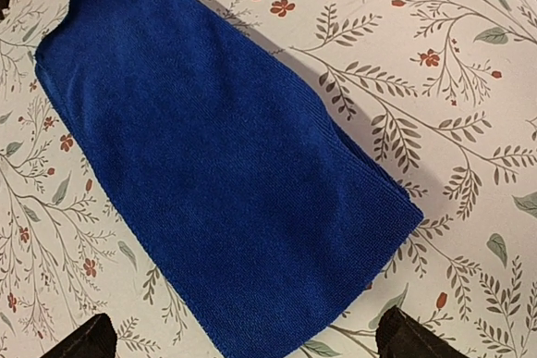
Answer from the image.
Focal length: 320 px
**A puck slides from the floral table cover located at (414, 43) horizontally toward the left border of the image. Will it go over the image's central vertical line?**
Yes.

**Which way, left or right, should you tell someone standing behind the camera and facing the same way to turn so the floral table cover located at (414, 43) is straight ahead?**
Right.

